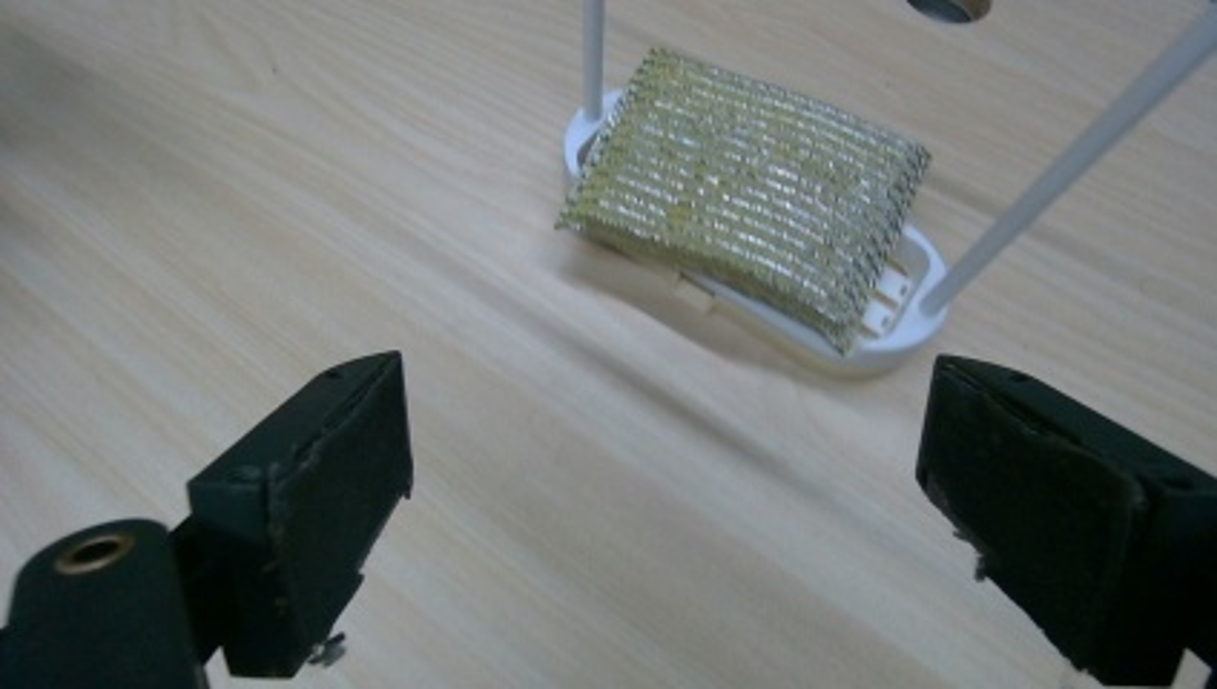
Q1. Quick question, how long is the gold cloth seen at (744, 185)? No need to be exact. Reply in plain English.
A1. Roughly 12 cm at its longest.

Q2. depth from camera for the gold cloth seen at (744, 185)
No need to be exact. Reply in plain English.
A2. About 24 cm from the camera.

